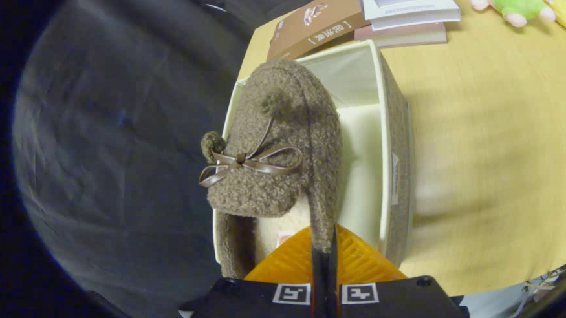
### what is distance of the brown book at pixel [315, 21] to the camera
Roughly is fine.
about 35cm

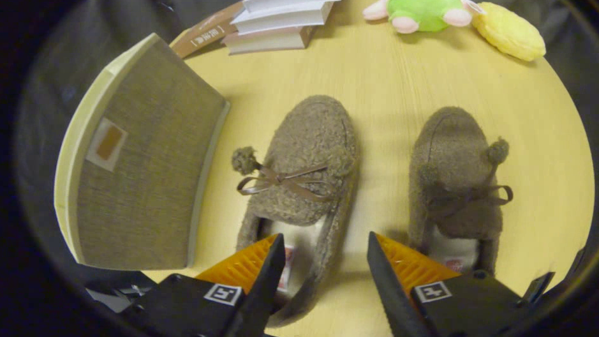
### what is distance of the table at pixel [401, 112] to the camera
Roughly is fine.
about 21cm

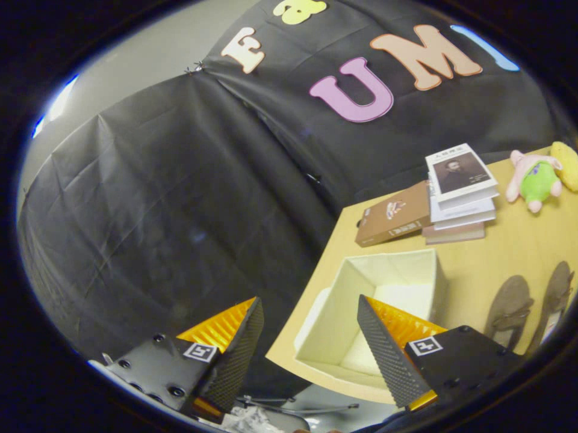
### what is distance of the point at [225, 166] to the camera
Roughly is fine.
about 81cm

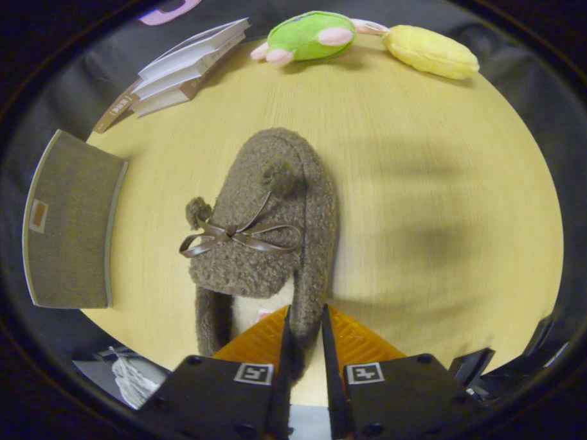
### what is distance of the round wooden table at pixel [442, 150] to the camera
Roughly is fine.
about 18cm

